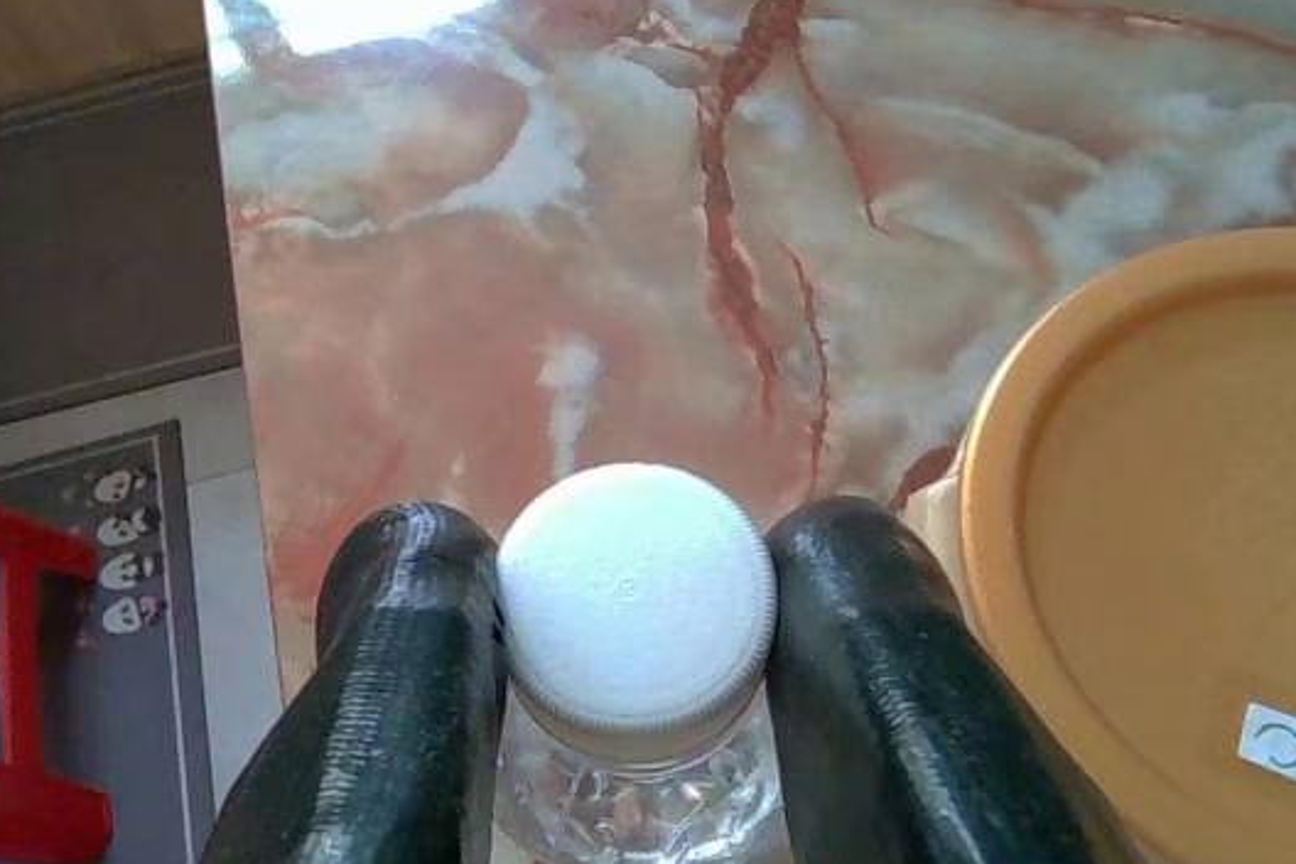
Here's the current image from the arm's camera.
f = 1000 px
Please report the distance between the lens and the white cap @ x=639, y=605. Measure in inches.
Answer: 4 inches
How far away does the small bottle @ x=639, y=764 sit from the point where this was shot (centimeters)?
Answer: 10 centimeters
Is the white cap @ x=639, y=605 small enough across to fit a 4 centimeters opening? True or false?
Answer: True
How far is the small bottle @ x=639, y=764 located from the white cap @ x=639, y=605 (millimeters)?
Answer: 16 millimeters
